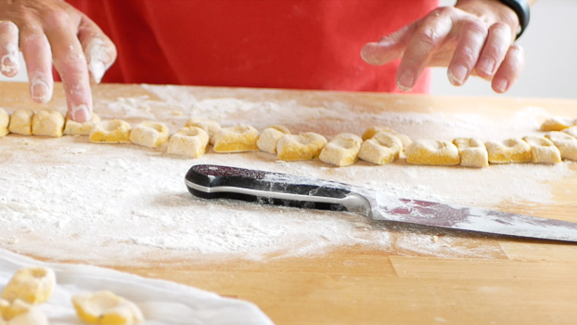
Give the 3D distance separating the spot at (x=256, y=188) and the knife handle at (x=274, y=188). In meters, please.
About 0.012 metres apart.
Estimate the camera's range to the knife handle at (x=274, y=188). In meters, please.
Roughly 0.878 metres from the viewpoint.
i need the depth for the spot at (x=371, y=308)
In meters, please.
0.767 metres from the camera.
